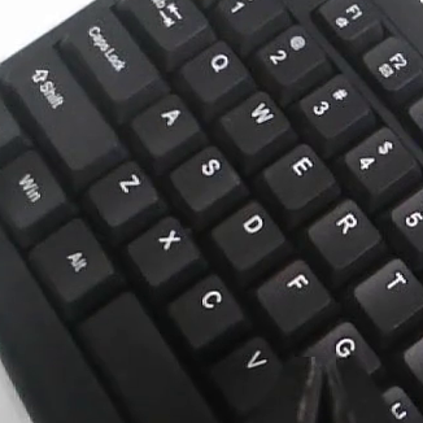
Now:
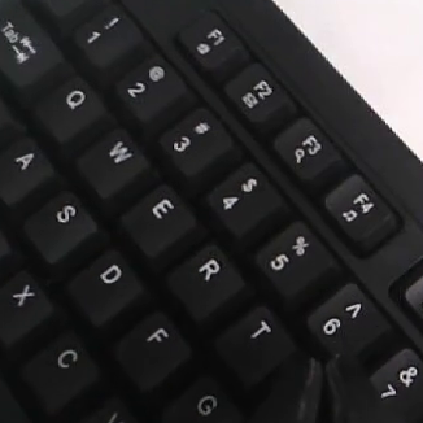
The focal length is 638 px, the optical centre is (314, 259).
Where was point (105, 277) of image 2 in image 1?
[248, 226]
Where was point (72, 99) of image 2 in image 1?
[216, 62]
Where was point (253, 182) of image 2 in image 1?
[389, 145]
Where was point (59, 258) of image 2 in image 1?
[204, 207]
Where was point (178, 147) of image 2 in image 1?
[317, 110]
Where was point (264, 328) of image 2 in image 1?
[399, 280]
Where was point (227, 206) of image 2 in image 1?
[364, 167]
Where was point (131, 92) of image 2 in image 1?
[273, 59]
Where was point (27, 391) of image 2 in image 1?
[172, 328]
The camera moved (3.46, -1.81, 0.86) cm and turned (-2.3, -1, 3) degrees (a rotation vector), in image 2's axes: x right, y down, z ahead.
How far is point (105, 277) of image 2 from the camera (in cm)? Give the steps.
Same point in image 1: (248, 226)
Lens distortion: small
Corrected for the turn = (248, 226) rotated by (2.3, 1, -3) degrees = (257, 204)
Disparity in x = 257 - 105 = 152 px
Pixels from centre = 257 - 314 = -57 px
Depth = (focal length * move right - pixels from centre * move ahead) / disparity = (638 * 3.46 - (-57) * 0.86) / 152 = (2207.48 - (-49.02)) / 152 = 2256.5 / 152 = 14.8 cm
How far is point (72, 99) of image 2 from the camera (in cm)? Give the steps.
Same point in image 1: (216, 62)
Lens distortion: small
Corrected for the turn = (216, 62) rotated by (2.3, 1, -3) degrees = (215, 39)
Disparity in x = 215 - 72 = 143 px
Pixels from centre = 215 - 314 = -99 px
Depth = (focal length * move right - pixels from centre * move ahead) / disparity = (638 * 3.46 - (-99) * 0.86) / 143 = (2207.48 - (-85.14)) / 143 = 2292.62 / 143 = 16.0 cm
